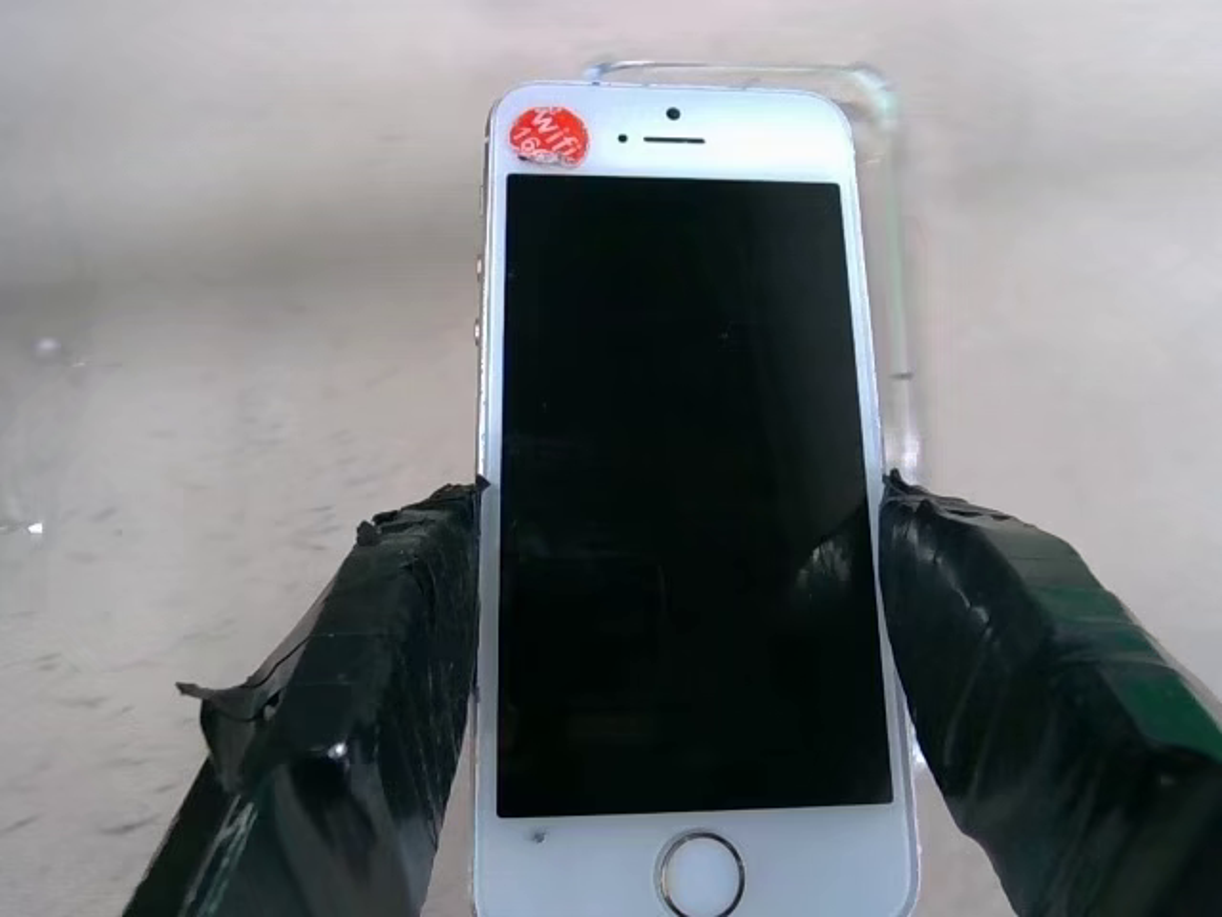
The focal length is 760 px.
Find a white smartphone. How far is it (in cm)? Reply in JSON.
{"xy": [694, 726], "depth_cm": 9.4}
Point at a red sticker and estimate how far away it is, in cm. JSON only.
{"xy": [545, 134], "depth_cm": 11.4}
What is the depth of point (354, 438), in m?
0.12
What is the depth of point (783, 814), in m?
0.09
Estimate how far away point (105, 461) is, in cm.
11.7
